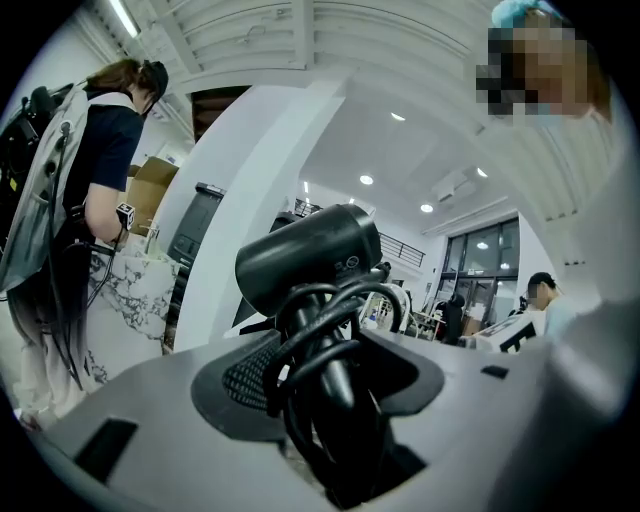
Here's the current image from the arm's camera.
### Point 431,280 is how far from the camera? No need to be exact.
5.3 m

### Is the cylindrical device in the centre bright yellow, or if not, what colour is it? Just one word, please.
Black

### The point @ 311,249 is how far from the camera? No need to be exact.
0.1 m

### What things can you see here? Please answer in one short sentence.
I can see a black cylindrical device with a cable wrapped below it, a few people, a cardboard box, a marble-patterned surface, a white pillar, ceiling lights and large windows.

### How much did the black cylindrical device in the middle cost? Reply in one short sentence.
I can't tell its price from the photo.

